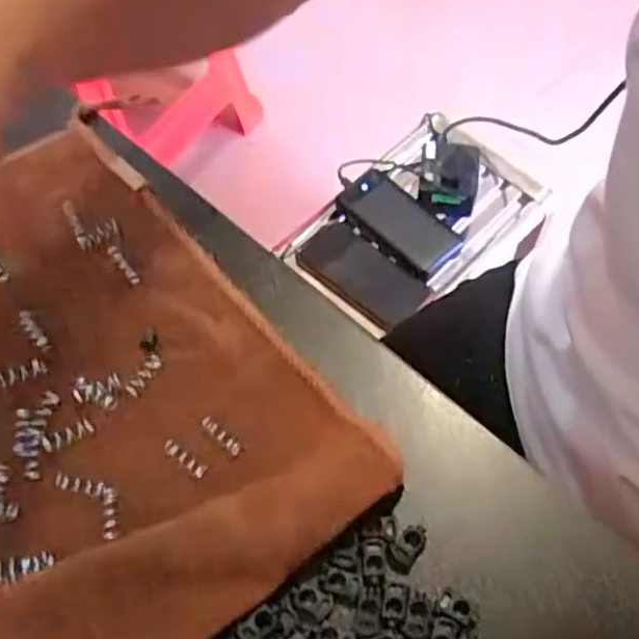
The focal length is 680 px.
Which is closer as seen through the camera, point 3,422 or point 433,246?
point 3,422

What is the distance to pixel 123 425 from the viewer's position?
272 mm

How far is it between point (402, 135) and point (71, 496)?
30.96 inches

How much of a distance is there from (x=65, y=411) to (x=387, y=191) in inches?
24.98

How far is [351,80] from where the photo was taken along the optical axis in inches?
34.44

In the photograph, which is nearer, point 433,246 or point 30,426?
point 30,426

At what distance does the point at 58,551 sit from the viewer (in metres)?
0.25

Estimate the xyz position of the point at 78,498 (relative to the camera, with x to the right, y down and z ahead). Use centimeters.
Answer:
(-8.9, 6.7, 25.9)

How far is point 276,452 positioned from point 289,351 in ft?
0.14

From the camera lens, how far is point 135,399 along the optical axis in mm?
277

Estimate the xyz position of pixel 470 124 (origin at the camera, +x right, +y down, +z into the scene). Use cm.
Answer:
(19.8, -25.4, 90.4)

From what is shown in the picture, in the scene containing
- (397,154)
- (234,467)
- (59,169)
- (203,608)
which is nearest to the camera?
(203,608)

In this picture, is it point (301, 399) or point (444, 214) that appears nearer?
point (301, 399)

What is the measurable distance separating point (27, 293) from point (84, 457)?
8.1cm

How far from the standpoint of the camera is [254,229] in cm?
96.9

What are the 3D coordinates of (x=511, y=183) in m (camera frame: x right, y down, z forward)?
(0.248, -0.174, 0.875)

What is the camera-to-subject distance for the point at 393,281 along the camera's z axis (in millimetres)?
799

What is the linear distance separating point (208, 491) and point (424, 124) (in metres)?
0.78

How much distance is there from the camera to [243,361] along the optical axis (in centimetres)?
28.3

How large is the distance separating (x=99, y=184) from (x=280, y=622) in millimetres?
212

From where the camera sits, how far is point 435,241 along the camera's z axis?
825mm

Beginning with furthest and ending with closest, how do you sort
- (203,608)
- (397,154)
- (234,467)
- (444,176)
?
1. (397,154)
2. (444,176)
3. (234,467)
4. (203,608)

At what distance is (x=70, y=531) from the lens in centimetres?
25.3
